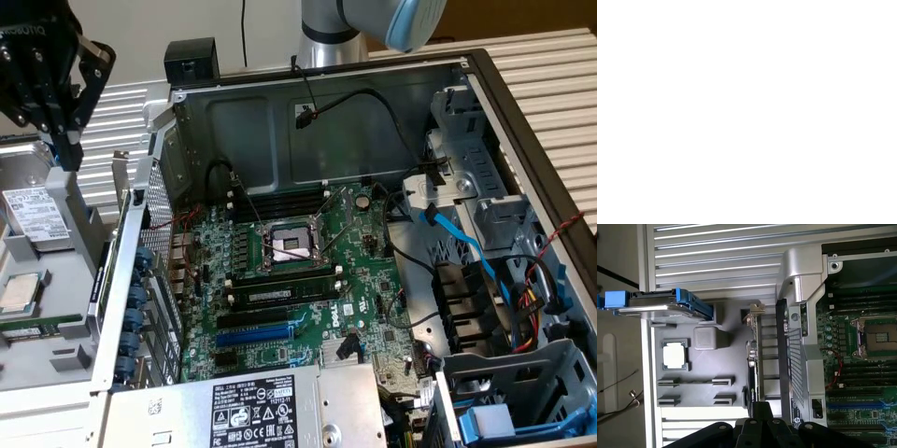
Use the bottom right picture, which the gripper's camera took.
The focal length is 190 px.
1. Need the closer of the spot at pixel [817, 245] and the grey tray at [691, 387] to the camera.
the spot at pixel [817, 245]
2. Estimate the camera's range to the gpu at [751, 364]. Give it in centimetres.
27.7 centimetres
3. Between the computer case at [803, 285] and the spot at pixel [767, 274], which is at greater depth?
the spot at pixel [767, 274]
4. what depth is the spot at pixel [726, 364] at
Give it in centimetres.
36.1 centimetres
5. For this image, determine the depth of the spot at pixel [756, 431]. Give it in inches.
3.7 inches
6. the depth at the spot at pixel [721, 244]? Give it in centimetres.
37.5 centimetres
